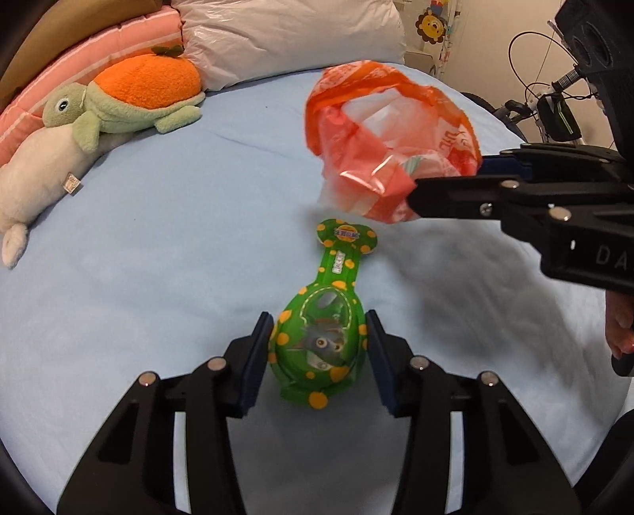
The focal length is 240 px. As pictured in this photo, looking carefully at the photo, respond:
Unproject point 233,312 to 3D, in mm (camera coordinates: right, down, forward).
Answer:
(-48, 31, 129)

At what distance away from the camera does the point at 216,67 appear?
0.784ft

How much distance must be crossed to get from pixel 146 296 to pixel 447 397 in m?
0.166

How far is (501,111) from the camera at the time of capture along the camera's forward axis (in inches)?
18.39

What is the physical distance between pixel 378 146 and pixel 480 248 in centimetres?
14.0

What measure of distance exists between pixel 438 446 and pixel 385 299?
0.101 metres

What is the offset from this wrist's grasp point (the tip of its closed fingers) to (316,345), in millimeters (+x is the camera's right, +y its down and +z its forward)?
(-1, 4, -29)

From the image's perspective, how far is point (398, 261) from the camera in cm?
15.3

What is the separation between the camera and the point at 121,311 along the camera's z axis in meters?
0.119

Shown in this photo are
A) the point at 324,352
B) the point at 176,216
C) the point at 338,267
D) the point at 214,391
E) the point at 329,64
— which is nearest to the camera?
the point at 214,391

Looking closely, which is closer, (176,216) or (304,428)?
(304,428)

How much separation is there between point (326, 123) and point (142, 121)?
0.266 m

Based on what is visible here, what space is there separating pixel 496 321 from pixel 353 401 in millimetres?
115

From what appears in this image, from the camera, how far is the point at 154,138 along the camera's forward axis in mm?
215

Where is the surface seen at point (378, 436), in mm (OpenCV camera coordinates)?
(31, 94, 100)

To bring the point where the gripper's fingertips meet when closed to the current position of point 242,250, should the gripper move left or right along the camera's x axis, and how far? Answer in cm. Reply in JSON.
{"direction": "left", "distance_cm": 4.8}

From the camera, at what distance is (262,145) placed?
0.672ft

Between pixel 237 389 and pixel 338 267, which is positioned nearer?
pixel 237 389

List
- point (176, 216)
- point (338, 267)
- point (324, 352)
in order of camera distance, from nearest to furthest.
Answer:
point (324, 352)
point (338, 267)
point (176, 216)

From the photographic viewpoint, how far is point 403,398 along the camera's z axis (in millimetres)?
63

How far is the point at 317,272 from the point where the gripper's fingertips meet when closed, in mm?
26

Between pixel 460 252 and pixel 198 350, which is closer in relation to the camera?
pixel 198 350

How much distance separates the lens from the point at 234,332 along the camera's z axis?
0.123 meters

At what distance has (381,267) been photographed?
0.150 m

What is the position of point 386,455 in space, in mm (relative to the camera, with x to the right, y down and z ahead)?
(36, 105, 93)

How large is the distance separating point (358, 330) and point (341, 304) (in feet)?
0.048

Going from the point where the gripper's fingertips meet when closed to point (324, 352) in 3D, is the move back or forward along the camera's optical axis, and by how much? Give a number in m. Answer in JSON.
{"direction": "back", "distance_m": 0.031}
